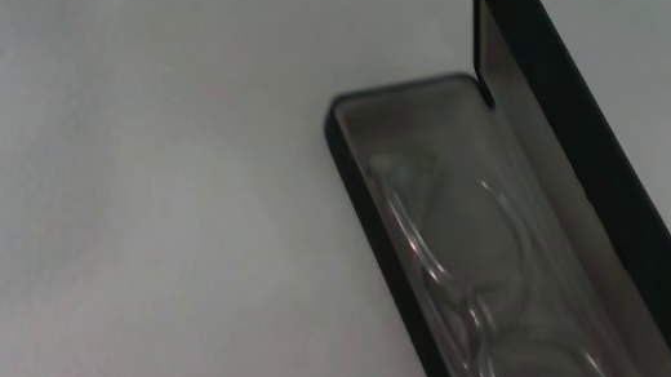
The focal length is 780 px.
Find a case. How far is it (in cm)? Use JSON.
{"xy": [572, 342], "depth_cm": 26.5}
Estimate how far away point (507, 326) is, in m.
0.260
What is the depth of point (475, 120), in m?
0.287
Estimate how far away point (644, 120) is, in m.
0.334
